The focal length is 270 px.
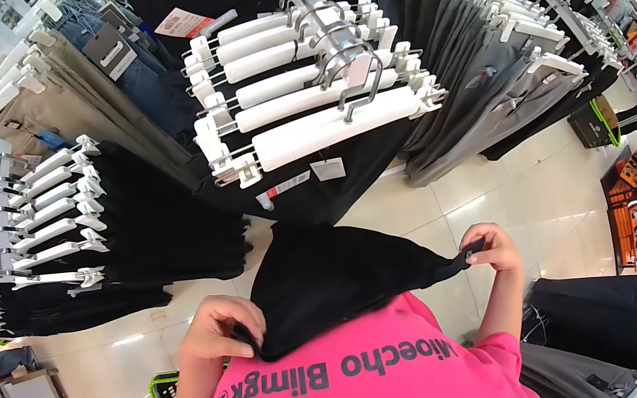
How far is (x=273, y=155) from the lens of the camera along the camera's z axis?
0.889ft

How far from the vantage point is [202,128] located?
0.888 ft

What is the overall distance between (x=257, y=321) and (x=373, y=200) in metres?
1.208

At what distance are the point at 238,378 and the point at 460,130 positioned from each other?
31.36 inches

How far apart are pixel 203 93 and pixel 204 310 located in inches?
9.80

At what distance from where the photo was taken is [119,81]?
1.457 feet

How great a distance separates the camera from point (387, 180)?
1.447 m

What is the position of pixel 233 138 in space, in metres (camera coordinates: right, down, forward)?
(-0.095, -0.069, 0.291)

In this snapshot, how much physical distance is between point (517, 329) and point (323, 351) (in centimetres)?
34.8

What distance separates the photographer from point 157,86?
0.560 metres

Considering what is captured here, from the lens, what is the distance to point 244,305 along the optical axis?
0.250 m

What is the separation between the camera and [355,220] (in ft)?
4.533

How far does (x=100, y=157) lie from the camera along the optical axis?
1.115ft

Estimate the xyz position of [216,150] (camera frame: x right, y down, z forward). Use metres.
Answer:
(-0.109, -0.054, 0.274)

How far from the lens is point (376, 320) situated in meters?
0.256

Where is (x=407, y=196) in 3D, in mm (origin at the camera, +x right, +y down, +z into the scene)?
(477, -15, 1408)
